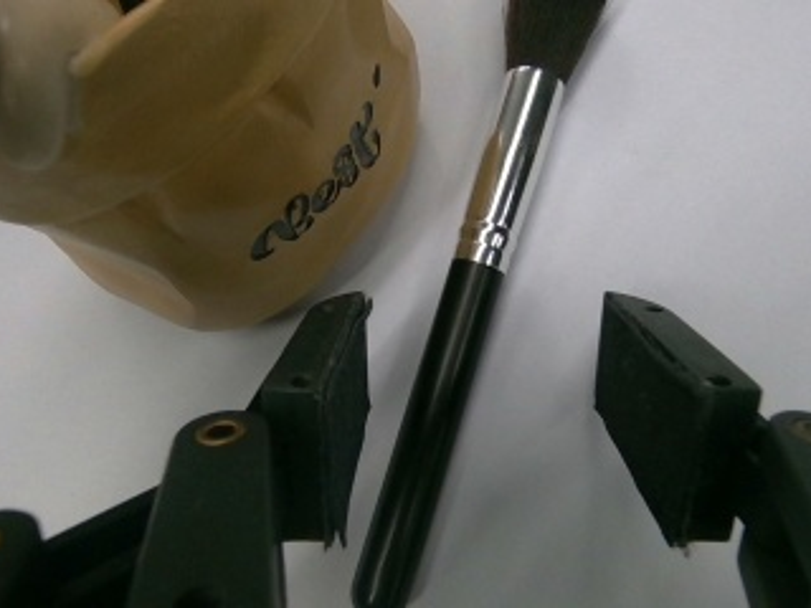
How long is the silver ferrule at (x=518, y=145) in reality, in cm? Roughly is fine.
About 4 cm, I think.
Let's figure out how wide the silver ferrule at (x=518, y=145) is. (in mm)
Just about 12 mm.
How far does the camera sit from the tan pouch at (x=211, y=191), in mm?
Somewhere near 79 mm.
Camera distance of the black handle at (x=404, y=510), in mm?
It's 108 mm away.
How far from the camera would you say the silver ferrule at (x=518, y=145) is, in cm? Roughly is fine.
Depth: 12 cm.
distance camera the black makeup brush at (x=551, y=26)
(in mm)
Looks like 119 mm.
